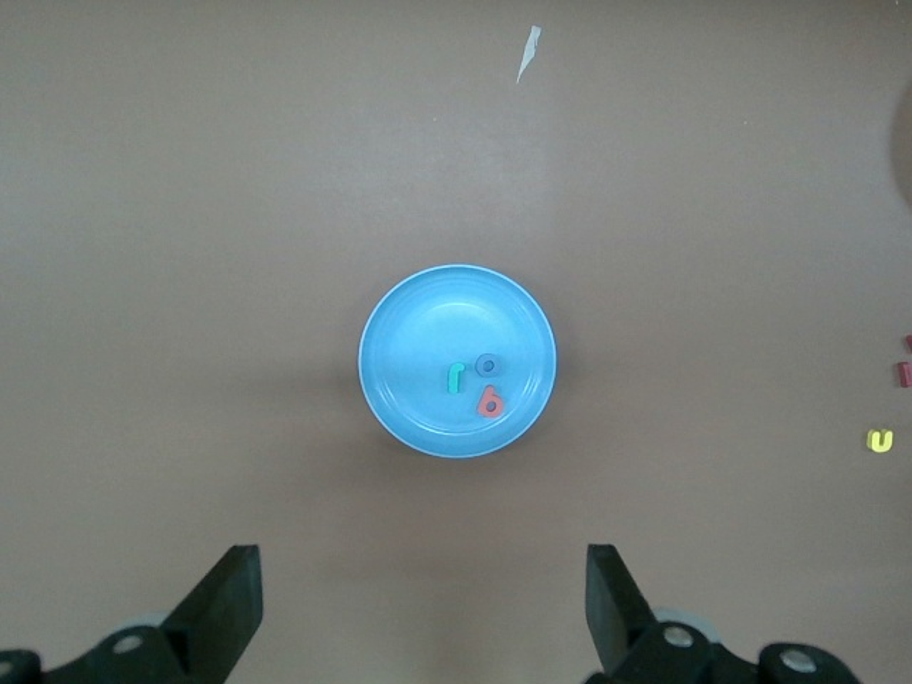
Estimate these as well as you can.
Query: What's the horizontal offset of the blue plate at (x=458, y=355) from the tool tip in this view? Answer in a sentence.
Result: Centering the tool tip on the blue plate calls for a sideways translation of 7 millimeters right.
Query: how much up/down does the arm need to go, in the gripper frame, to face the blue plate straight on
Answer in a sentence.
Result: Viewed through the wrist-mounted camera, the blue plate is displaced vertically from the gripper's boresight by 19 millimeters up.
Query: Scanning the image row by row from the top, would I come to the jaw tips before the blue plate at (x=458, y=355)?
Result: No.
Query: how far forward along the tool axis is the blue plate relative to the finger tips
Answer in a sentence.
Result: Looking down the gripper's axis, the fingertips are behind the blue plate by 410 millimeters.
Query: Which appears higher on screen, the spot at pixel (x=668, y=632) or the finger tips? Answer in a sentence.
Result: In the image, the finger tips appear higher than the spot at pixel (x=668, y=632).
